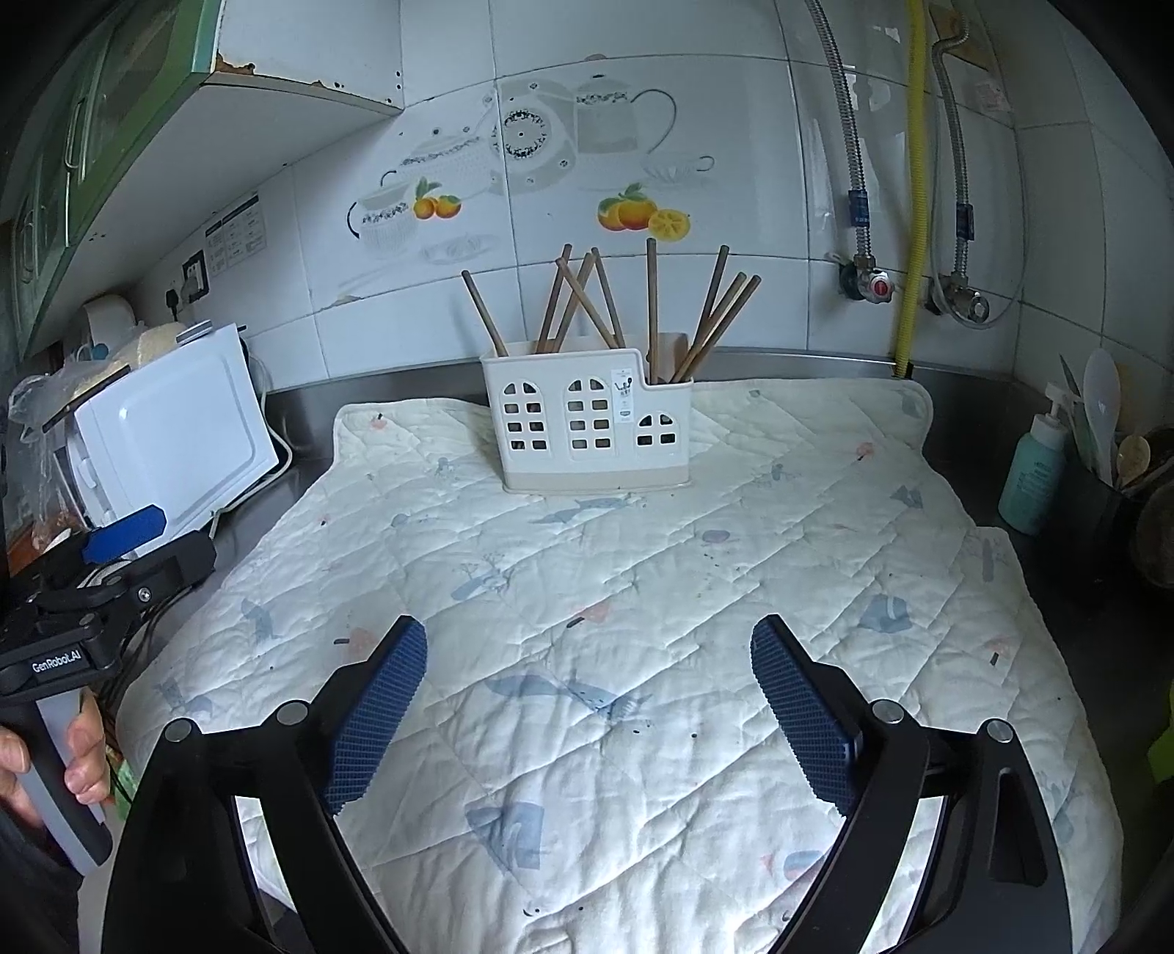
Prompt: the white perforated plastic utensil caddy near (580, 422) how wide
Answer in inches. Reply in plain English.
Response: The physical width of the white perforated plastic utensil caddy near (580, 422) comes out to 7.4 inches.

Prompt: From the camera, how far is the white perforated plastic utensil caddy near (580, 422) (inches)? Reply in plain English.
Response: The distance from the camera to the white perforated plastic utensil caddy near (580, 422) comes out to 16.2 inches.

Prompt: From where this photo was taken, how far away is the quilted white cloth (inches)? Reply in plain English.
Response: By my estimate, the quilted white cloth is 8.1 inches from the camera.

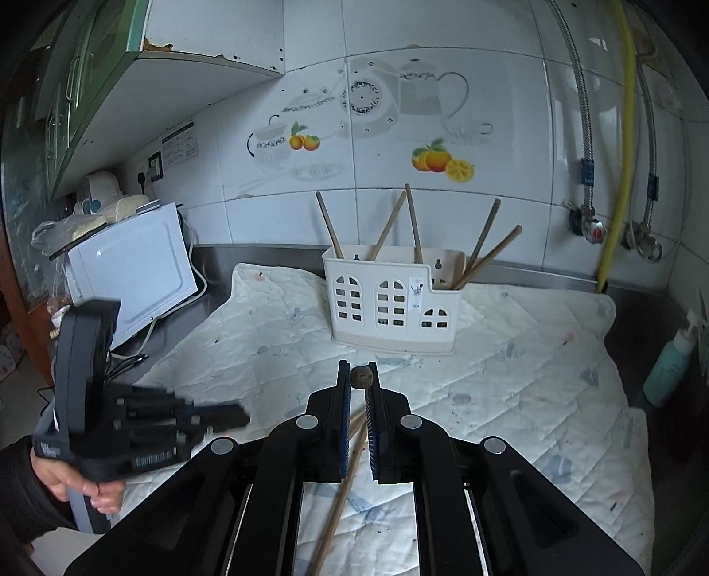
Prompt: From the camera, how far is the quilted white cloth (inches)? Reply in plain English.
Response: The distance from the camera to the quilted white cloth comes out to 12.7 inches.

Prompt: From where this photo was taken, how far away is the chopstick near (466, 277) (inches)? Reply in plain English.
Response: By my estimate, the chopstick near (466, 277) is 12.4 inches from the camera.

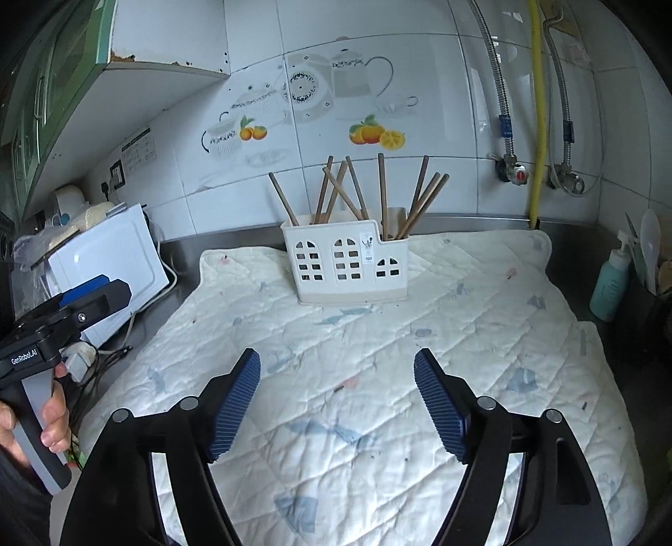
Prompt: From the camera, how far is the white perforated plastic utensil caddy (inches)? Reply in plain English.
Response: The distance from the camera to the white perforated plastic utensil caddy comes out to 15.6 inches.

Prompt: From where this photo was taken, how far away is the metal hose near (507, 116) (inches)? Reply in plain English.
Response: By my estimate, the metal hose near (507, 116) is 11.3 inches from the camera.

